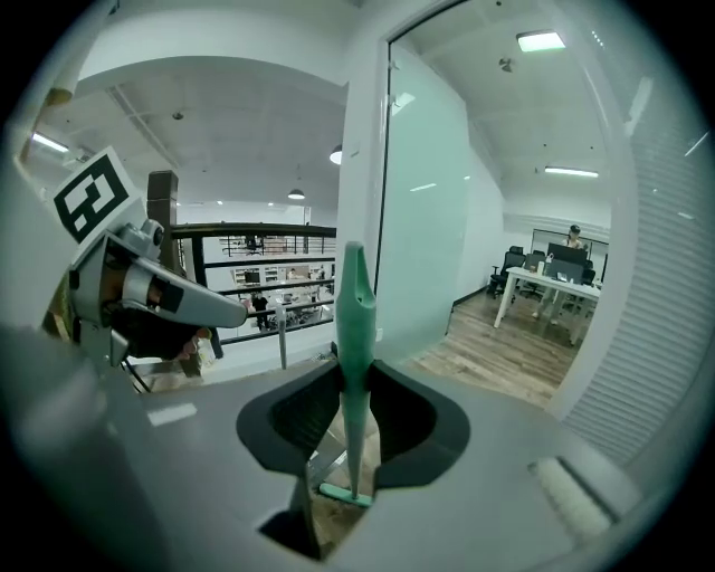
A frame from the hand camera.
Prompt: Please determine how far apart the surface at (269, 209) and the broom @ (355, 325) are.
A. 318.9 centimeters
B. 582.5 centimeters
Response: B.

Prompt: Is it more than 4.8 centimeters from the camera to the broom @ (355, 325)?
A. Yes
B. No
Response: A.

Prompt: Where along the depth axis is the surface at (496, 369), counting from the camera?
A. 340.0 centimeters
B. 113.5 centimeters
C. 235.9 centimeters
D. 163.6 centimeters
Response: B.

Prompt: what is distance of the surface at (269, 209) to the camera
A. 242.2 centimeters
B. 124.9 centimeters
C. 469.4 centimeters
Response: C.

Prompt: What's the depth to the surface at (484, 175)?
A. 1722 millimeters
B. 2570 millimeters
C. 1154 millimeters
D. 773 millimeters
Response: B.

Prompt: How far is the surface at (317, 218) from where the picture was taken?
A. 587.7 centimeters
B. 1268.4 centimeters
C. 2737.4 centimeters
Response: A.

